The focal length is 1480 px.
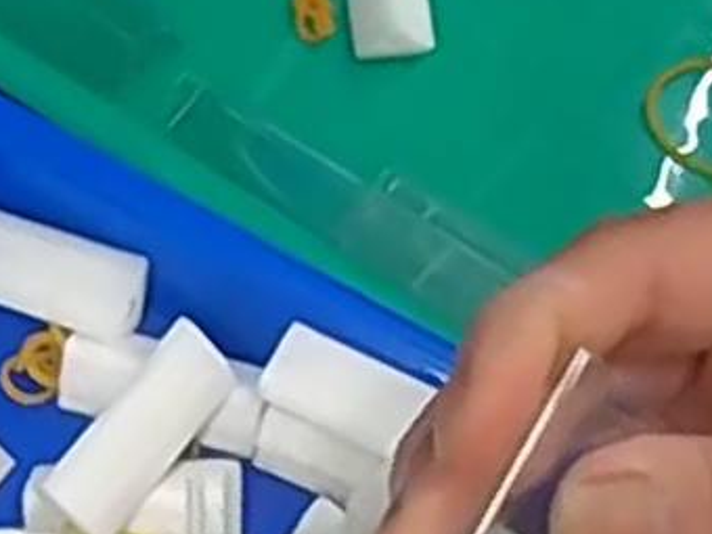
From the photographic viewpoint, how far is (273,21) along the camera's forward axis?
0.379 m

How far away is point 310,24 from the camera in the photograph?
378 millimetres

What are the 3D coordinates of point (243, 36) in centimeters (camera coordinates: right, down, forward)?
(-2.9, -5.9, 37.7)

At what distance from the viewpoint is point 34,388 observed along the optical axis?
328 mm

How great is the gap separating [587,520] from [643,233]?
1.73 inches

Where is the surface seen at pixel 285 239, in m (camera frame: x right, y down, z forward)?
(-0.016, -0.006, 0.328)

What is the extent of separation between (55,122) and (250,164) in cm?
5.1

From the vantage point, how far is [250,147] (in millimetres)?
360

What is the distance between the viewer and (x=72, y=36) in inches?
14.49

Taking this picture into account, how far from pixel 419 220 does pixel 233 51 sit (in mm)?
68

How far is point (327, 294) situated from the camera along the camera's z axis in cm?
32.3

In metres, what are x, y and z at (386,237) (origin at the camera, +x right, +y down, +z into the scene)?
(0.007, -0.007, 0.351)

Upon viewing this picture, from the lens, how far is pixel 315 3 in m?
0.379

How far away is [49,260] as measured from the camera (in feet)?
1.077

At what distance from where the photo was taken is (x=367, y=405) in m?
0.309

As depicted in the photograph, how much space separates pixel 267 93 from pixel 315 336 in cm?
7.9

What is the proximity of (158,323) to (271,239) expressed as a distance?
0.035 metres
